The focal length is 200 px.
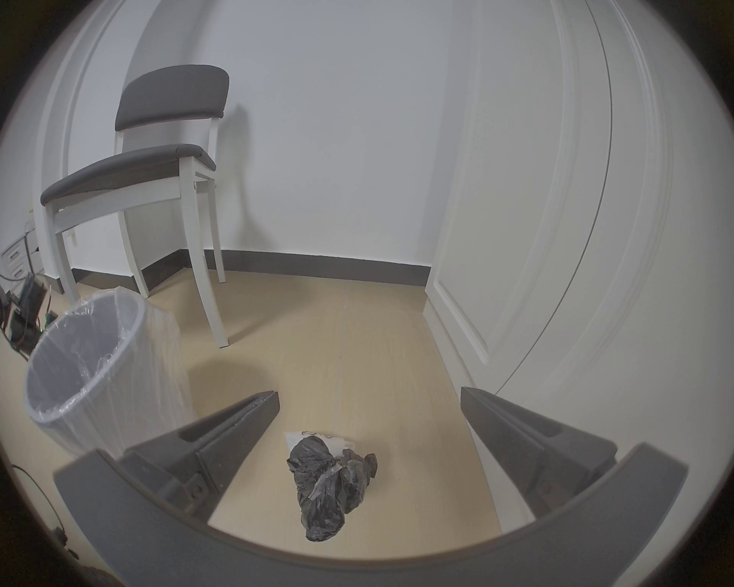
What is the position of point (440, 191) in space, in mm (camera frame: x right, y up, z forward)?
(271, 381, 654)

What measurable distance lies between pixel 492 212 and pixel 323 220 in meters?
0.564

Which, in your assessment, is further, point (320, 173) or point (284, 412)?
point (320, 173)

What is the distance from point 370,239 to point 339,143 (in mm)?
360

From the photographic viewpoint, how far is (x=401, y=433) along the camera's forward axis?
0.311m

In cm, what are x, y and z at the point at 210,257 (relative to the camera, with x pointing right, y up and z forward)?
(-68.8, 16.1, 71.5)

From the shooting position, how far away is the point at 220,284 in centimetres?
65.6

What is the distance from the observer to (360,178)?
625 millimetres

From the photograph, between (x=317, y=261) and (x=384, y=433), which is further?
(x=317, y=261)

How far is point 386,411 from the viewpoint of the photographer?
0.348m

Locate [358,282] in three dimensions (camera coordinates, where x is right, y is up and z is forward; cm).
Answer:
(-3.7, 5.1, 80.7)

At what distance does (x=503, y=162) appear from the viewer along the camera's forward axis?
25.5cm

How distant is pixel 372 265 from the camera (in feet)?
2.571

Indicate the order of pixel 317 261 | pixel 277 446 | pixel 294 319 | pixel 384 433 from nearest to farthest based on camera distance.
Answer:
pixel 277 446, pixel 384 433, pixel 294 319, pixel 317 261

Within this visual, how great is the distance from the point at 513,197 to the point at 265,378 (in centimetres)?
56.4

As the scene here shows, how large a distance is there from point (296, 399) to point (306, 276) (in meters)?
0.541

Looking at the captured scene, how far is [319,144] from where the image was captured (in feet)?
1.831

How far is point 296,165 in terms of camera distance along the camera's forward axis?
0.587 m

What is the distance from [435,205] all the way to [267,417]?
2.555ft

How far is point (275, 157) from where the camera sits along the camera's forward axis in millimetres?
566

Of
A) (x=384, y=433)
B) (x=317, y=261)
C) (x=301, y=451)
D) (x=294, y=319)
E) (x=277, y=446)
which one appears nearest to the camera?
(x=301, y=451)

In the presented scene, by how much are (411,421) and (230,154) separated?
97.3cm

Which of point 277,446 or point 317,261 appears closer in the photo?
point 277,446
